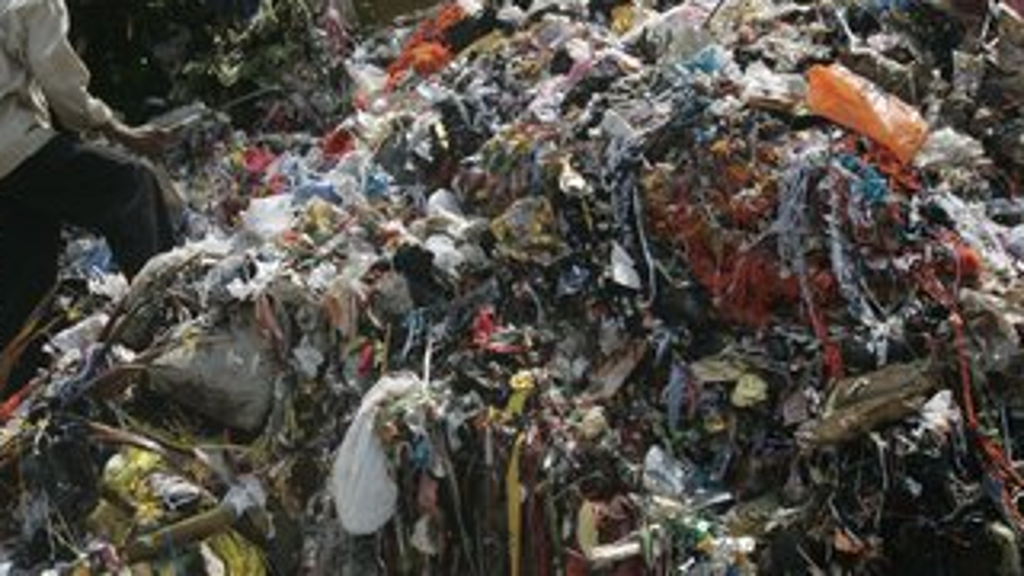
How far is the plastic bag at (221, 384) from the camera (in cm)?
344.3
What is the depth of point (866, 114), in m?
3.564
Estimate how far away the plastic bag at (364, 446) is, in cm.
301.8
